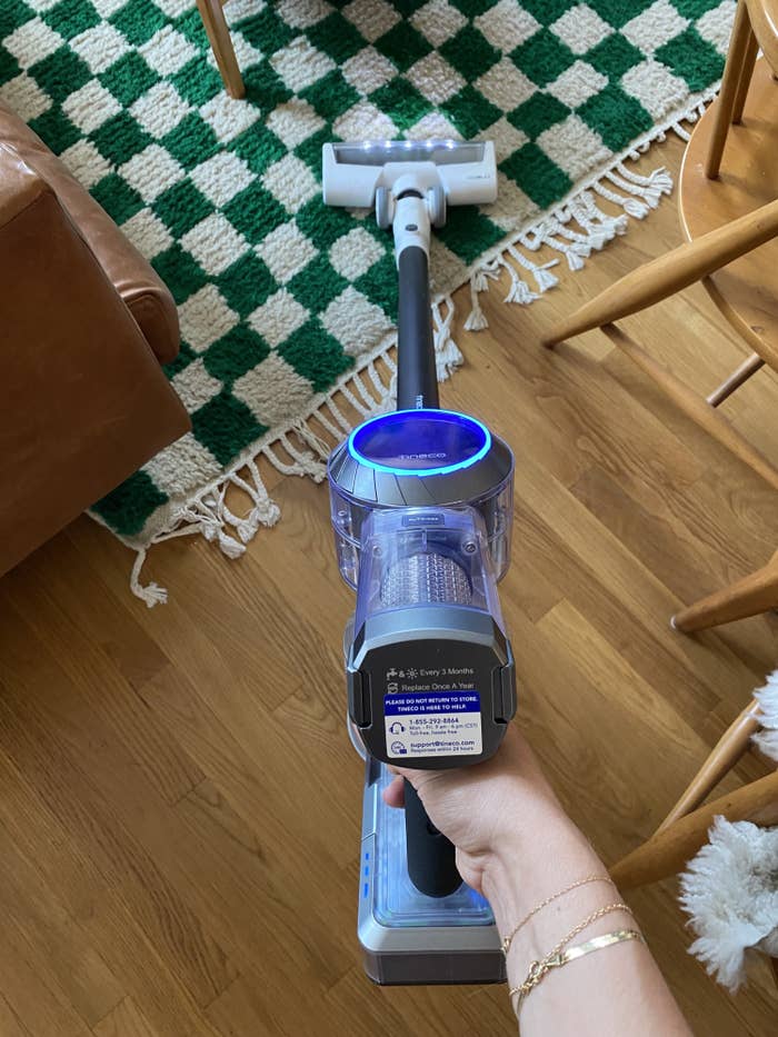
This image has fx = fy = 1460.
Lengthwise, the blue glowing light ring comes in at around 9.3 cm.
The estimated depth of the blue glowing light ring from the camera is 94.1 cm.
